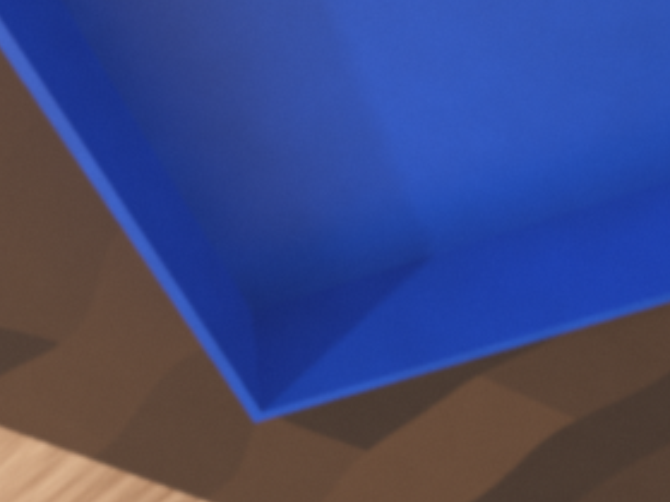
(1) Compute the depth of the surface at (x=483, y=265) in camera coordinates.
A) 0.24 meters
B) 0.08 meters
C) 0.13 meters
Solution: A
(2) Compute the depth of the surface at (x=51, y=277) in camera coordinates.
A) 0.37 meters
B) 0.58 meters
C) 0.24 meters
Solution: C
(3) The surface at (x=435, y=258) is how far from the camera?
A) 0.24 meters
B) 0.47 meters
C) 0.90 meters
Solution: A
(4) Between the surface at (x=608, y=10) and the surface at (x=635, y=320), which is nearer the lens?
A) the surface at (x=608, y=10)
B) the surface at (x=635, y=320)
Solution: A
